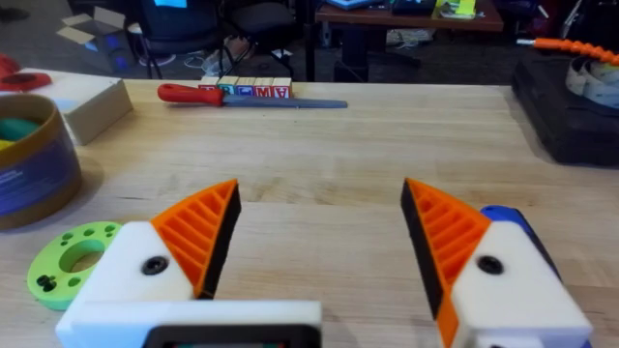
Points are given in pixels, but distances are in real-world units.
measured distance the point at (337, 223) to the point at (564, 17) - 264.5 centimetres.
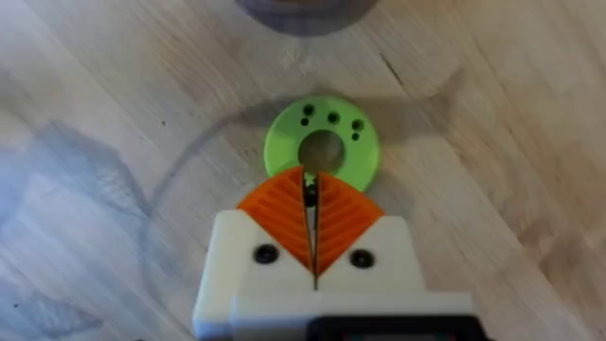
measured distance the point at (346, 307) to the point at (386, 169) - 18.9 centimetres.
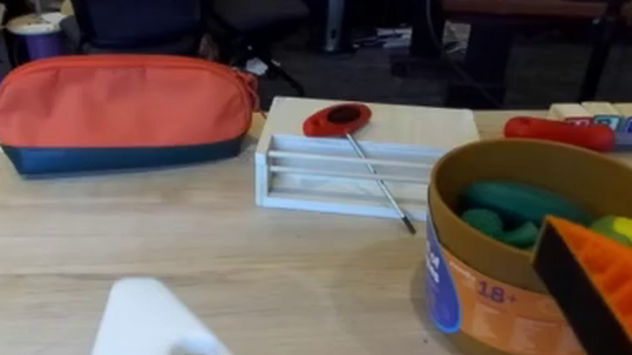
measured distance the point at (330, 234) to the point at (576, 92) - 278.5 centimetres.
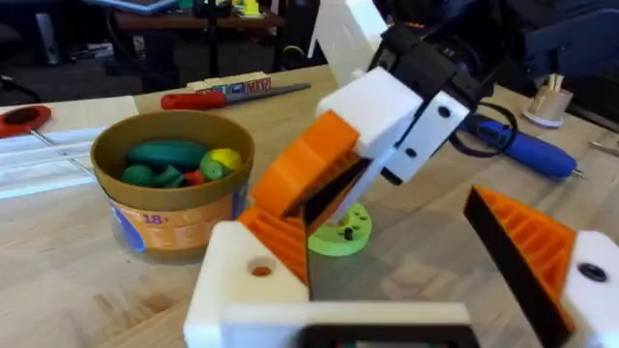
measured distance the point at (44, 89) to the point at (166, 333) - 277.2 centimetres.
